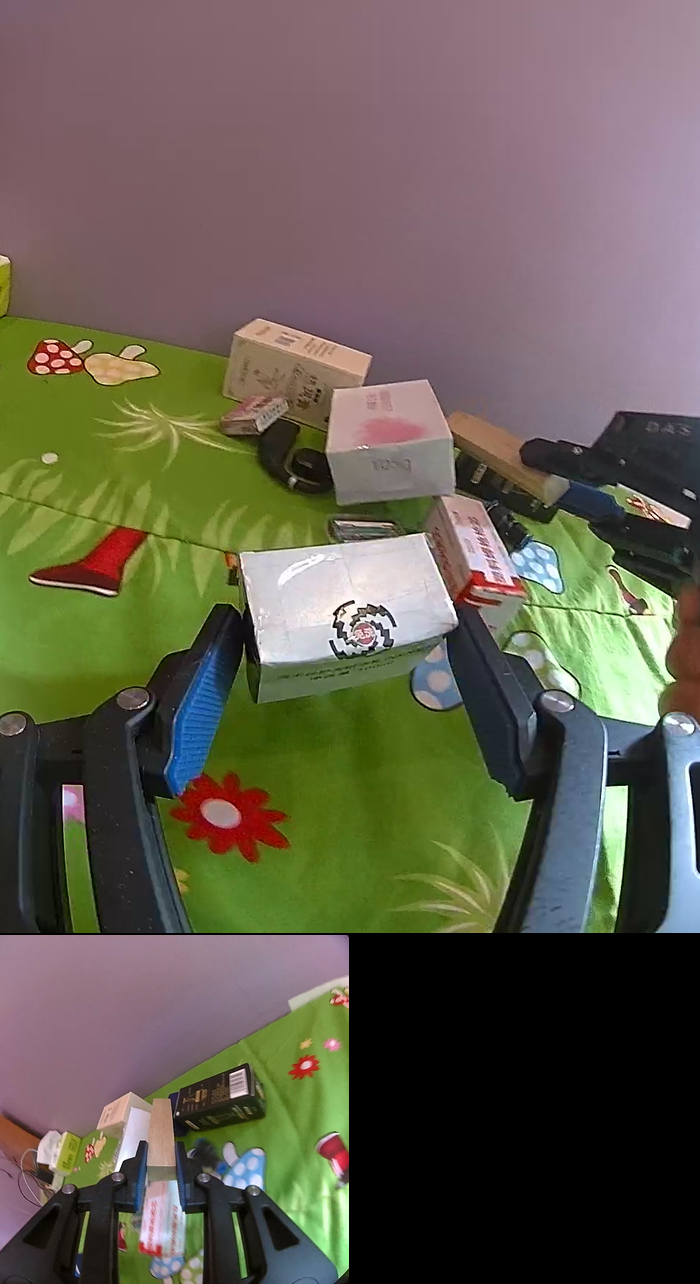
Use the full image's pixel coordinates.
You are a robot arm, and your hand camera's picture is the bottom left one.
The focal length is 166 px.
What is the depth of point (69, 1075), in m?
0.288
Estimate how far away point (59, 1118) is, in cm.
41.4
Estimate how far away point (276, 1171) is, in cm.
10.2
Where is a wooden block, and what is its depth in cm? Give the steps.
Pixel: (161, 1136)
Edges: (147, 1140), (174, 1139)
Span in the image = sqrt((174 - 147)^2 + (1140 - 1139)^2) = 27 px
Real span ≈ 2.0 cm
Depth = focal length * real span / span in the image = 166 * 2.0 / 27 = 12.3 cm
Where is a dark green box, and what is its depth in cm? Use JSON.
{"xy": [221, 1099], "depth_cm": 13.9}
